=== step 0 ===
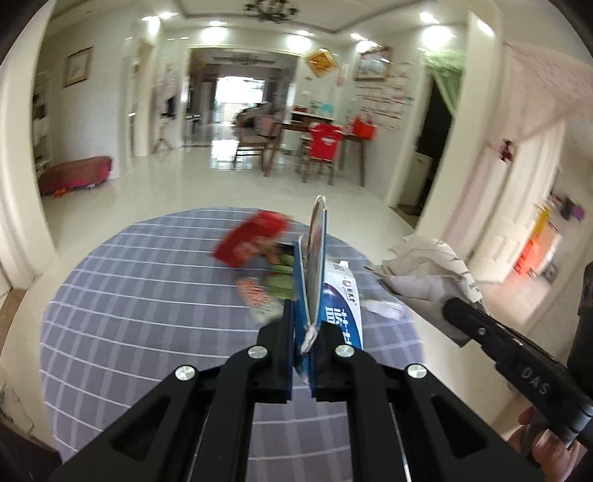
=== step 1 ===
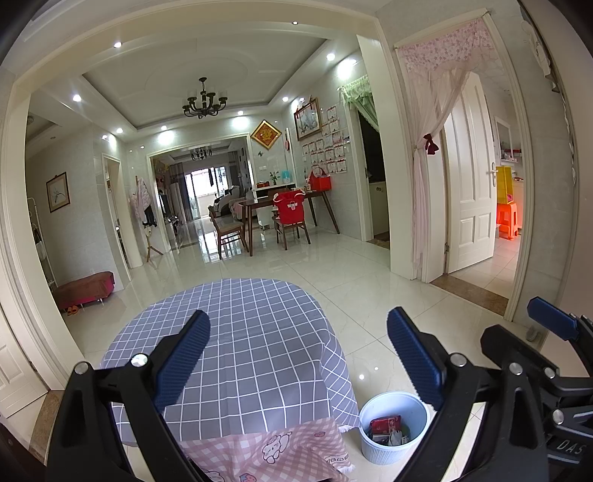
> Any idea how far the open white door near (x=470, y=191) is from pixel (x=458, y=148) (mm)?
About 413 millimetres
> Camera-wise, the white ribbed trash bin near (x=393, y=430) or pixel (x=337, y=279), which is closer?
The white ribbed trash bin near (x=393, y=430)
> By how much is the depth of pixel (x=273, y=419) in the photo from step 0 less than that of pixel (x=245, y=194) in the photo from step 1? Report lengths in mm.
5100 millimetres
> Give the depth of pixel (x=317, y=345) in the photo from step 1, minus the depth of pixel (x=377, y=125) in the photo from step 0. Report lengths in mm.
-2412 millimetres
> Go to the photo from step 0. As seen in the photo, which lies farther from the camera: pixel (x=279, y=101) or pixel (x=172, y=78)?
Pixel (x=279, y=101)
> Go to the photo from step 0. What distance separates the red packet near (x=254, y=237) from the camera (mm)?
About 313 millimetres
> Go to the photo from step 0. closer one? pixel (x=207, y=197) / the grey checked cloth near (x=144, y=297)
The grey checked cloth near (x=144, y=297)
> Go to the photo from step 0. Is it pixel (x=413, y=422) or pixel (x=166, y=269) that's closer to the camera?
Pixel (x=413, y=422)
